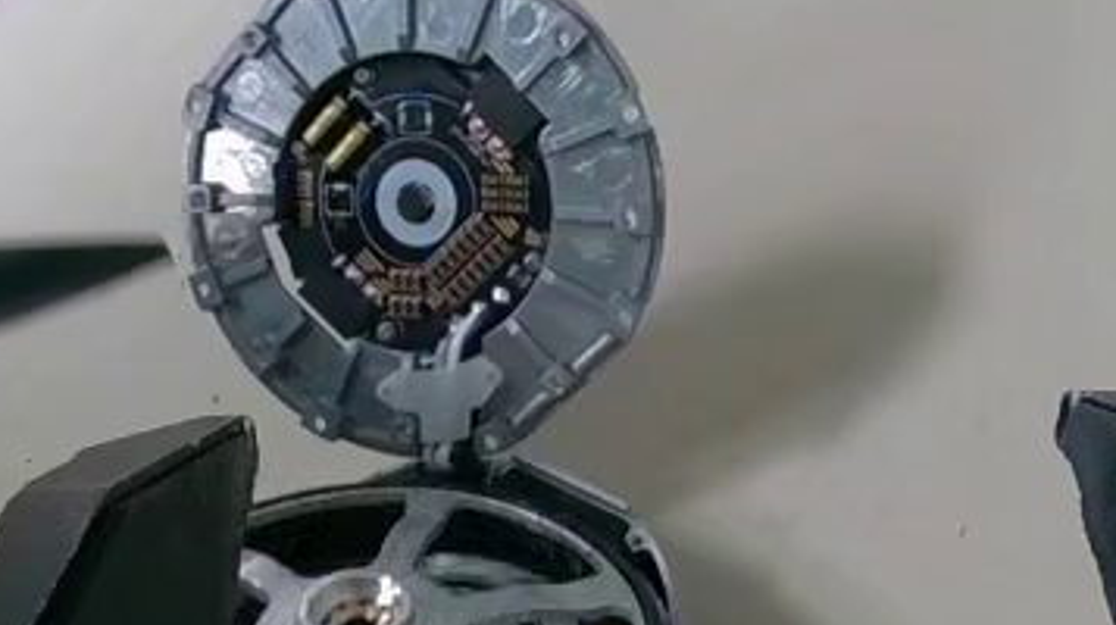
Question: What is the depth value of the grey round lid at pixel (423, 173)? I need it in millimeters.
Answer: 219mm

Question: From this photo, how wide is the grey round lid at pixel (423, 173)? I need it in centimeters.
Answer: 8.5cm

